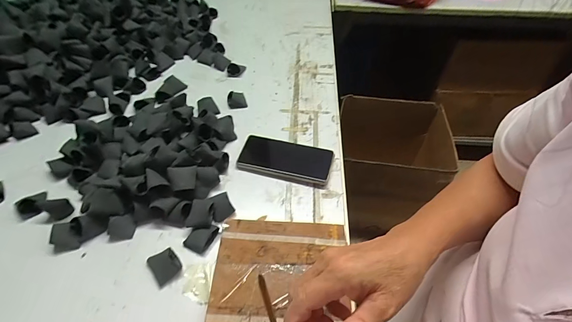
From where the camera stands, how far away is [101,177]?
499 millimetres

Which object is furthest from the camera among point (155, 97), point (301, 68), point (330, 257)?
point (301, 68)

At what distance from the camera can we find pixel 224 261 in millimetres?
411

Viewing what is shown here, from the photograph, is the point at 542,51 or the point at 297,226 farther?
the point at 542,51

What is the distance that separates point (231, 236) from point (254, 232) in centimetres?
3.3

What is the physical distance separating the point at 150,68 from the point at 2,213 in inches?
15.46

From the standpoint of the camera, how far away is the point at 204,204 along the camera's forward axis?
45.8 cm

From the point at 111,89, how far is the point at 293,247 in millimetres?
526

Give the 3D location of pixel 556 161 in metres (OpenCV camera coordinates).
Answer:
(0.193, 0.000, 0.215)

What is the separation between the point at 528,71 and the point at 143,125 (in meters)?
1.356

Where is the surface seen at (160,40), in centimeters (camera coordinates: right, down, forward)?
(-30.5, -29.4, 73.4)

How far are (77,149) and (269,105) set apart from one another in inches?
13.93

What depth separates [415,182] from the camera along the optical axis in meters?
1.010

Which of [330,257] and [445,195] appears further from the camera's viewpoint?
[445,195]

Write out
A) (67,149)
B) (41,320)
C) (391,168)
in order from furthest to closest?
(391,168), (67,149), (41,320)

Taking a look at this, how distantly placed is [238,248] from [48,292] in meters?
0.252

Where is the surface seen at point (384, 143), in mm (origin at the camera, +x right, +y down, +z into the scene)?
(408, -70, 1245)

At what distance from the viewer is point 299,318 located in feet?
0.755

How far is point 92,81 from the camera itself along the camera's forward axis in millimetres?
641

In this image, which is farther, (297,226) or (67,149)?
(67,149)

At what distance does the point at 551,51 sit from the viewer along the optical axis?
1.099 metres

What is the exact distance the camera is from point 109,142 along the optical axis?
1.735 feet

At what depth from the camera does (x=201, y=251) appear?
1.419ft
